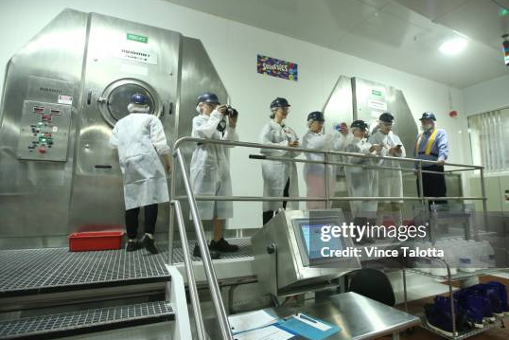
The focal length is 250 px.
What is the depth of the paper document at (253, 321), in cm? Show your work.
Edges: (230, 328), (277, 317)
Real size ≈ 25.0 cm
Size in the image = √((277 - 230)² + (328 - 317)²) = 48 px
Depth = focal length × real size / size in the image = 250 × 25.0 / 48 = 130.2 cm
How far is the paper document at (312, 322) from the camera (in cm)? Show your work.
Edges: (295, 314), (329, 329)
Real size ≈ 18.6 cm
Size in the image = √((329 - 295)² + (329 - 314)²) = 37 px
Depth = focal length × real size / size in the image = 250 × 18.6 / 37 = 125.7 cm
